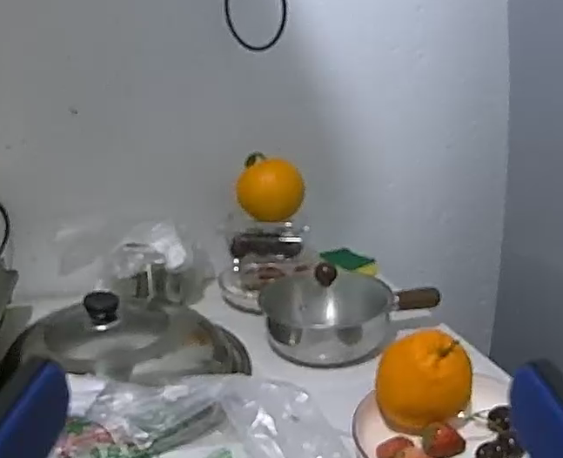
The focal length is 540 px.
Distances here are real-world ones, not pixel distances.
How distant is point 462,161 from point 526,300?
33.3 cm

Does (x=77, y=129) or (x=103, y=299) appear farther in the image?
(x=77, y=129)

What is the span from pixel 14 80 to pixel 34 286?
335 mm

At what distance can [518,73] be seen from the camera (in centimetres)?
69.9

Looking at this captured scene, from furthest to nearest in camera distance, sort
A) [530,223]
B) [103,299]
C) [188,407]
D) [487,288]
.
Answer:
[487,288]
[530,223]
[103,299]
[188,407]

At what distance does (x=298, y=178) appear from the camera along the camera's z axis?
2.459 ft

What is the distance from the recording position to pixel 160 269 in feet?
2.40

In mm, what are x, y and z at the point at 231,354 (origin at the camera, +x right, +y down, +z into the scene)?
(-61, 154, 642)

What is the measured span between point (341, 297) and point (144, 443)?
1.054 feet

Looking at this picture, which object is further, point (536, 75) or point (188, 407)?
point (536, 75)

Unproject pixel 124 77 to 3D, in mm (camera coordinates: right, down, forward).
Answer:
(-242, -232, 778)

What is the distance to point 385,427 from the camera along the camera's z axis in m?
0.49

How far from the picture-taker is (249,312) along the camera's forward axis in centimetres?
77.9

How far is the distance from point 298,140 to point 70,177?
0.38m

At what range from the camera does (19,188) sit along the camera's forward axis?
30.48 inches

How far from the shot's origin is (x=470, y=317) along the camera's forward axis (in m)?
1.08

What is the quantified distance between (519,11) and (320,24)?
1.078ft

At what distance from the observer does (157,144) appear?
82.0 centimetres

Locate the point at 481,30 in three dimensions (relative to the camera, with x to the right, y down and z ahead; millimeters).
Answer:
(383, -377, 922)

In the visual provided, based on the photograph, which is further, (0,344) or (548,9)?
(0,344)

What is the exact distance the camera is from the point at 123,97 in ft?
2.58

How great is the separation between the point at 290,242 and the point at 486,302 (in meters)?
0.55

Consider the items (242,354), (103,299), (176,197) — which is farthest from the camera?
(176,197)
